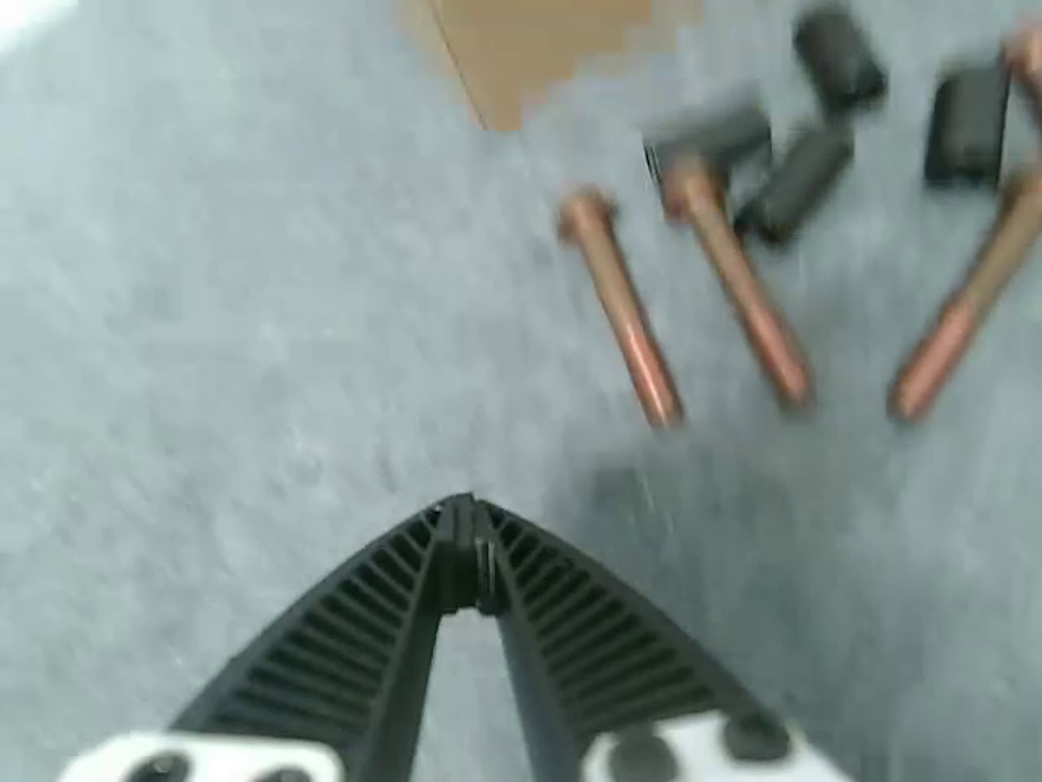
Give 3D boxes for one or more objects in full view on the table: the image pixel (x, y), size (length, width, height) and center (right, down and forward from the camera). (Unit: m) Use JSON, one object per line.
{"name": "black cylinder", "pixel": [966, 137], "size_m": [0.035, 0.018, 0.017], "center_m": [0.122, -0.071, 0.204]}
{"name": "copper bolt", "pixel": [692, 193], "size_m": [0.076, 0.016, 0.017], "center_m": [0.059, -0.029, 0.203]}
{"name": "black cylinder", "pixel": [722, 139], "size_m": [0.036, 0.016, 0.018], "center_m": [0.056, -0.071, 0.222]}
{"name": "black cylinder", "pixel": [837, 56], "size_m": [0.032, 0.018, 0.017], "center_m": [0.095, -0.098, 0.224]}
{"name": "copper bolt", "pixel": [585, 217], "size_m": [0.074, 0.016, 0.015], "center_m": [0.028, -0.023, 0.210]}

